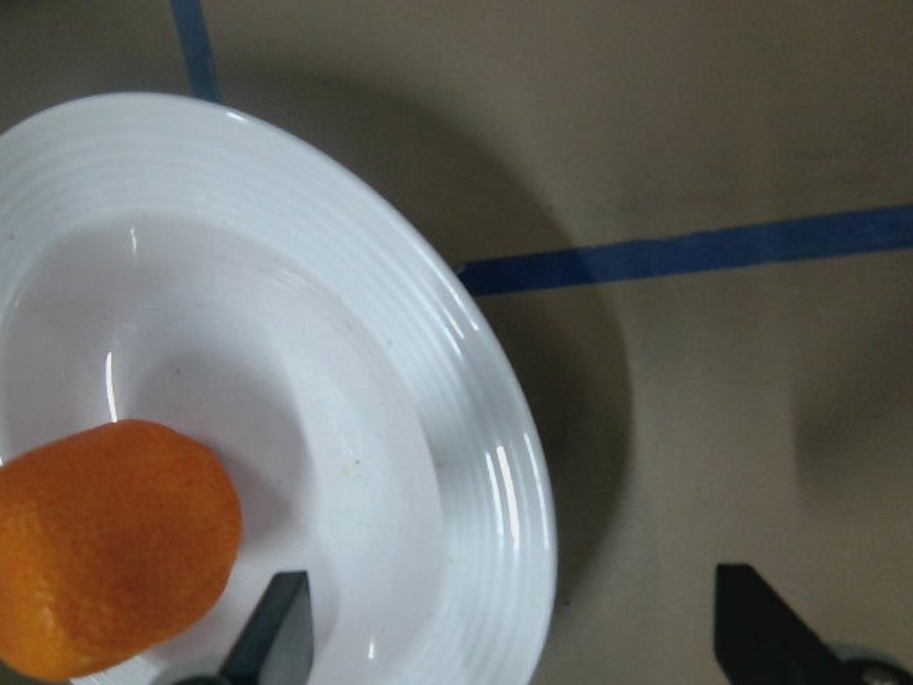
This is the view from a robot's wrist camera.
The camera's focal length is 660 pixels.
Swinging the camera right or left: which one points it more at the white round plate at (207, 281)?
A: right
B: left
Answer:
B: left
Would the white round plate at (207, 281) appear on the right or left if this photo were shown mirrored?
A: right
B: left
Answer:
A: right
